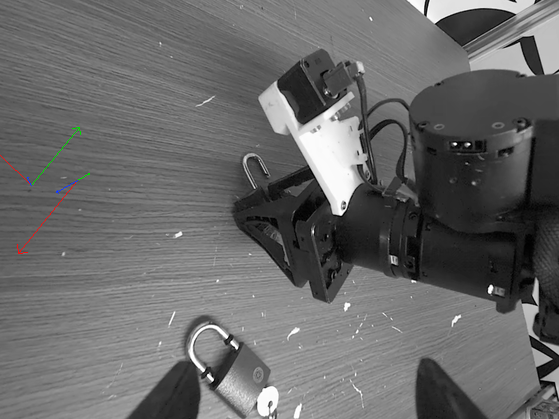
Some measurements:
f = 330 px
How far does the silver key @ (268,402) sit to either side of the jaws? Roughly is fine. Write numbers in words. twenty-five millimetres left
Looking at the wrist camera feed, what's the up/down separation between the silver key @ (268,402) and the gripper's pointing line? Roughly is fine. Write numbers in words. one hundred seventy-five millimetres down
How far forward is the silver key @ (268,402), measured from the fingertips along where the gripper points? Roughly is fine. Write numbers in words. one hundred seven millimetres
